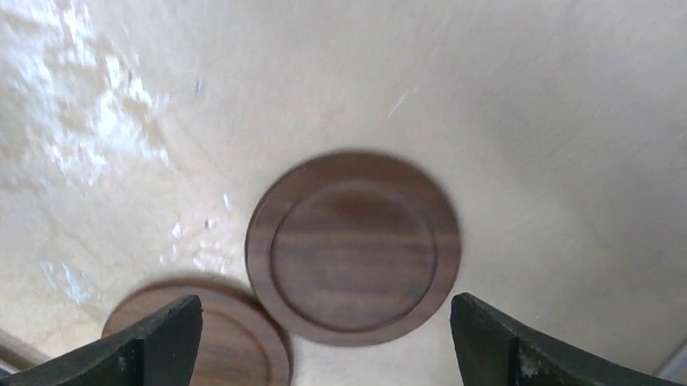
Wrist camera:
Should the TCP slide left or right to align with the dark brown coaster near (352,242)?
right
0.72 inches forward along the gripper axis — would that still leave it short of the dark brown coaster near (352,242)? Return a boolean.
true
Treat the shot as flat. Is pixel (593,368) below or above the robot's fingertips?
below
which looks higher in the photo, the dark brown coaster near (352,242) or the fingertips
the dark brown coaster near (352,242)
